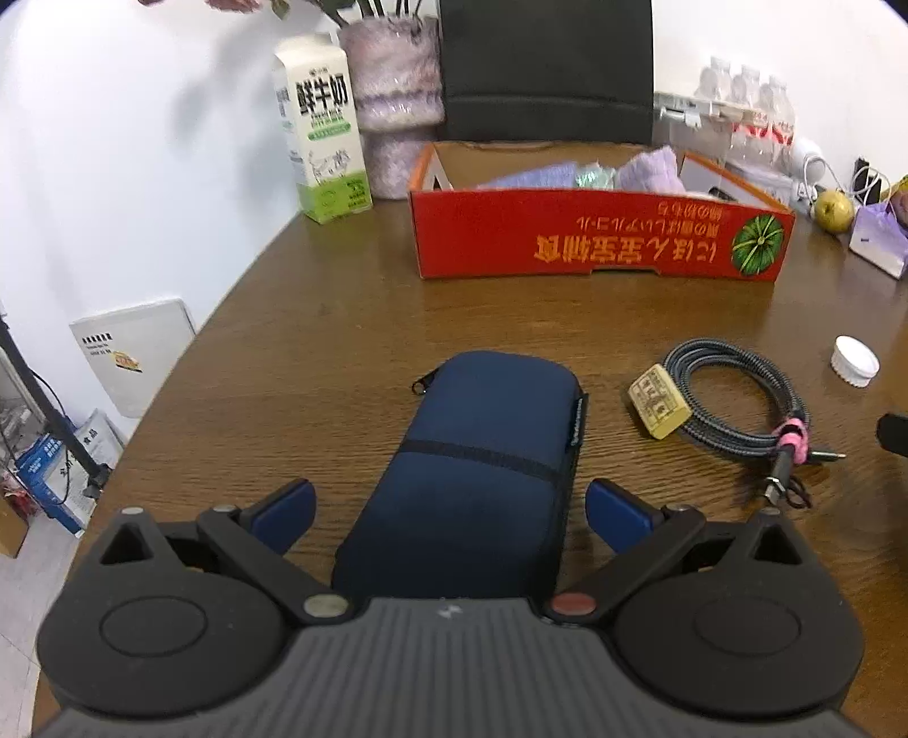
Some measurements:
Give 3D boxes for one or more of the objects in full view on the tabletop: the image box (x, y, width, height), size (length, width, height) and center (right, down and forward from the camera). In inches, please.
1. small yellow block: [629, 364, 63, 75]; [1.2, 0.8, 0.9]; [3.9, 0.7, 7.4] in

